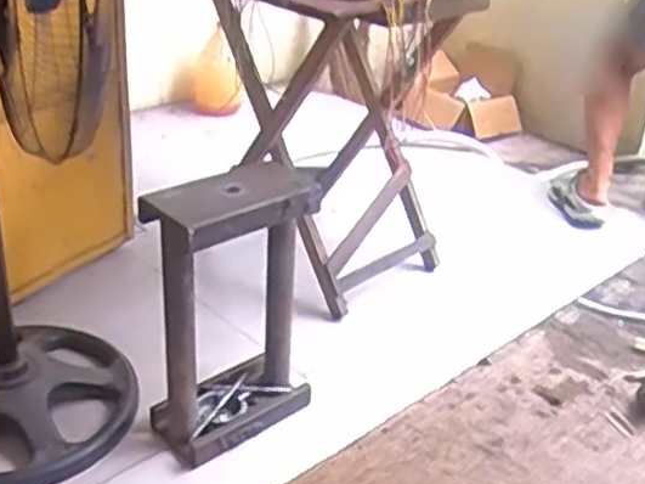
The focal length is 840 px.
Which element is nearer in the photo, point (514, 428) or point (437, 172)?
point (514, 428)

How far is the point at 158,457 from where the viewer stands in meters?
1.428

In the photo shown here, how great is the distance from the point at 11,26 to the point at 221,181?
14.67 inches

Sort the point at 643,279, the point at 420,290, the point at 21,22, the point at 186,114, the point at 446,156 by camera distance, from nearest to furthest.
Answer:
the point at 643,279, the point at 21,22, the point at 420,290, the point at 446,156, the point at 186,114

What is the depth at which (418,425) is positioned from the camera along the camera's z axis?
21.43 inches

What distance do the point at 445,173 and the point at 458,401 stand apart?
1544mm

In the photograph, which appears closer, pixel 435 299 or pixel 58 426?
pixel 58 426

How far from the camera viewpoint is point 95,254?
193.3 centimetres

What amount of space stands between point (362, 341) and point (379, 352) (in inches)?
1.70

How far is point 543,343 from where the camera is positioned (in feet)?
2.044

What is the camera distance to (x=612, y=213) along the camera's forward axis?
2.244 meters

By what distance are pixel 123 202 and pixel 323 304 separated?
0.500 metres

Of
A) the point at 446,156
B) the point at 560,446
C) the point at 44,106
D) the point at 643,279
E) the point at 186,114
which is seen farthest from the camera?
the point at 186,114

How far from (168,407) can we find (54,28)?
2.171ft

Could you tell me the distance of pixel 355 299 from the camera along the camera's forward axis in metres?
1.855

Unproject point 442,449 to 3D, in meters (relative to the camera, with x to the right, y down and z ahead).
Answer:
(0.075, 0.130, 0.526)

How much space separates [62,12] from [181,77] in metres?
1.568

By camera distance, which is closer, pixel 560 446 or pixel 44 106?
pixel 560 446

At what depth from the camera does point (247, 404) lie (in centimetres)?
148.7

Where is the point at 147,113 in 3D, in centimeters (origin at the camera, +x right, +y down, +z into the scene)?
(-53.2, -39.0, 255.6)

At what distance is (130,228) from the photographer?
1961 millimetres

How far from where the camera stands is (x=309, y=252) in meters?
1.729

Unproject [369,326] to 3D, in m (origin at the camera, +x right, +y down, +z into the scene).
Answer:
(0.104, 0.185, 1.836)
